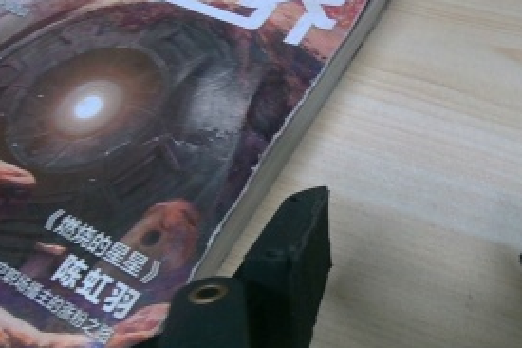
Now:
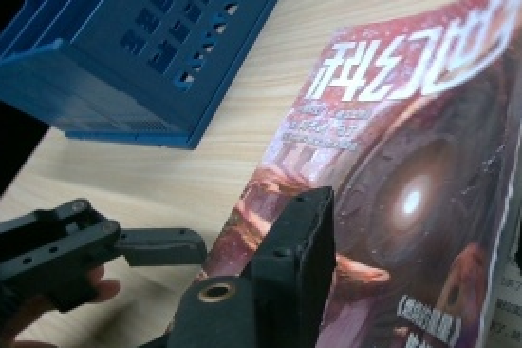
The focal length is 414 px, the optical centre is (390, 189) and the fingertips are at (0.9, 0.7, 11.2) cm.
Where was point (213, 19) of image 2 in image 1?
out of view
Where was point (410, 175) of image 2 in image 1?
[93, 75]
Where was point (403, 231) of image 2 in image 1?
[67, 135]
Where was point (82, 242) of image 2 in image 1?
out of view
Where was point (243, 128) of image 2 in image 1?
out of view
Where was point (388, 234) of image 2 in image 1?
[42, 131]
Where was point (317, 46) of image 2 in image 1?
out of view
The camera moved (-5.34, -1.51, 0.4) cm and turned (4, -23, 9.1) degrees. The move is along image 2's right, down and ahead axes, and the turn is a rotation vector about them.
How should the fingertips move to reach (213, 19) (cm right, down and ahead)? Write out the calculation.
Match in image 1: out of view, so can't triangulate
Estimated depth ≈ 29.8 cm
Right of the camera = (x - centre x) × depth / focal length = (213 - 390) × 29.8 / 414 = -12.7 cm
Down from the camera = (y - centre y) × depth / focal length = (19 - 189) × 29.8 / 414 = -12.2 cm
Offset = (right, down, depth) - fingertips = (-12.7, -12.2, 29.8) - (0.9, 0.7, 11.2) = (-13.6, -12.9, 18.6) cm
Between the fingers? no
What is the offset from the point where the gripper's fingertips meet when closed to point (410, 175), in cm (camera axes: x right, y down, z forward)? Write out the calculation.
Match in image 1: (93, 75)
Lens distortion: small
Without the rotation = (93, 75) rotated by (-4, 23, -9.1) degrees = (290, 150)
Disparity in x = 290 - 410 = -120 px
Pixels from centre = 290 - 390 = -100 px
Depth = (focal length × move right - pixels from centre × move ahead) / disparity = (414 × (-5.34) - (-100) × 0.4) / (-120) = (-2210.76 - (-40)) / (-120) = -2170.76 / (-120) = 18.1 cm
Right of the camera = (x - centre x) × depth / focal length = (410 - 390) × 18.1 / 414 = 0.9 cm
Down from the camera = (y - centre y) × depth / focal length = (175 - 189) × 18.1 / 414 = -0.6 cm
Offset = (right, down, depth) - fingertips = (0.9, -0.6, 18.1) - (0.9, 0.7, 11.2) = (0.0, -1.3, 6.9) cm
Between the fingers? no
